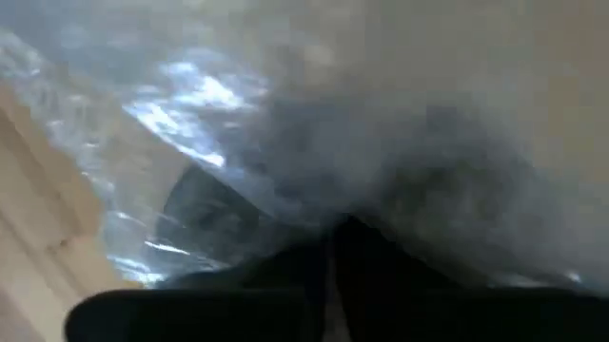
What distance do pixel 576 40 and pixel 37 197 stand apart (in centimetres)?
28.0

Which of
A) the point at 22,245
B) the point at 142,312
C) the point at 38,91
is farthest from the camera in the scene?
the point at 22,245

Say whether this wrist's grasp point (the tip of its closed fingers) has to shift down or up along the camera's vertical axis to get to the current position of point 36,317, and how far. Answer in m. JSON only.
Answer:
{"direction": "down", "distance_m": 0.082}

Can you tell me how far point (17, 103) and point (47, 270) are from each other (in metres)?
0.11

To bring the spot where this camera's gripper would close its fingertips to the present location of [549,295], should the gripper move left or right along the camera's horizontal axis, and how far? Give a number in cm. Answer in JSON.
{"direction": "right", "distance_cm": 1.7}

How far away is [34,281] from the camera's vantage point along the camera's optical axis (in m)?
0.20

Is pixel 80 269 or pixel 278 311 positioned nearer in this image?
pixel 278 311

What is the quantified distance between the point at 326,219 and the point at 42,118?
0.543 feet

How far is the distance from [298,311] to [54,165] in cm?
19.7

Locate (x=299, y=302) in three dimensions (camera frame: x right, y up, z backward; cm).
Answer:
(-0.1, -1.4, -3.4)

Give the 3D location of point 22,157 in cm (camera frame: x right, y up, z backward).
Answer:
(-15.8, 0.9, -17.2)

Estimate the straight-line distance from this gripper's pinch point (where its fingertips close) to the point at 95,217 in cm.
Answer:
15.3

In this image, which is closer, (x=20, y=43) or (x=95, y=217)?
(x=20, y=43)

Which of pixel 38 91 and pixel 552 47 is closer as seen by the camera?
pixel 552 47

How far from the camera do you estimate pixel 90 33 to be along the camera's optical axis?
137 millimetres

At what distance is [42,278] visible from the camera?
0.20 m

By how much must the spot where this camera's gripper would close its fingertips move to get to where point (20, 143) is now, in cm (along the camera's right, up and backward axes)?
(-16.7, 3.5, -6.0)

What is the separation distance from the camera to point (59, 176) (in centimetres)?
17.4

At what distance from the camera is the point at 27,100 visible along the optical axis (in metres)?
0.16

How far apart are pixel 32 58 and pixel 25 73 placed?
0.44 inches

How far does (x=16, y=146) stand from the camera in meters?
0.17

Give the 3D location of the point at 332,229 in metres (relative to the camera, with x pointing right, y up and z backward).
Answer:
(0.008, -0.017, -0.092)

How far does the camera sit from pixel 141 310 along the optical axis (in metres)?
0.03

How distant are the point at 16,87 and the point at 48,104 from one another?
19 millimetres

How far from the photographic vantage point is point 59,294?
0.672 feet

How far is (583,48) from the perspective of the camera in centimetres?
12.3

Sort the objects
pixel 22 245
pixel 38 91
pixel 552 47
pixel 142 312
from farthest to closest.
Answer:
1. pixel 22 245
2. pixel 38 91
3. pixel 552 47
4. pixel 142 312
